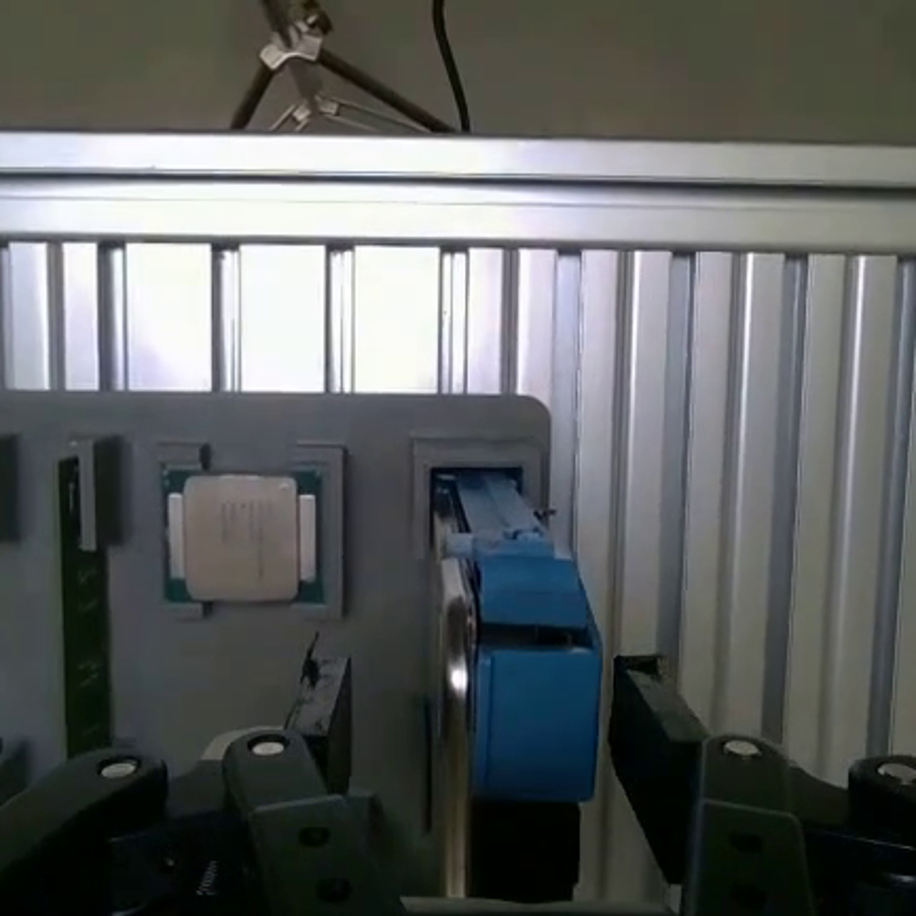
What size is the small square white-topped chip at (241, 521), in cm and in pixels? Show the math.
Actual span ≈ 4.2 cm
Edge pixels: (241, 477), (241, 601)
Span in the image = 601 − 477 = 124 px
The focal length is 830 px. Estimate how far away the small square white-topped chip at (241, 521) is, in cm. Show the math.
Distance from the camera = focal length × actual span / span in the image = 830 × 4.2 / 124 = 28.1 cm
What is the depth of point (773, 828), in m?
0.082
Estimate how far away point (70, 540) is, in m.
0.261
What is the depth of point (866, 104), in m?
1.059
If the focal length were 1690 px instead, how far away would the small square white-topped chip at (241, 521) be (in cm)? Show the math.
Distance from the camera = focal length × actual span / span in the image = 1690 × 4.2 / 124 = 57.2 cm
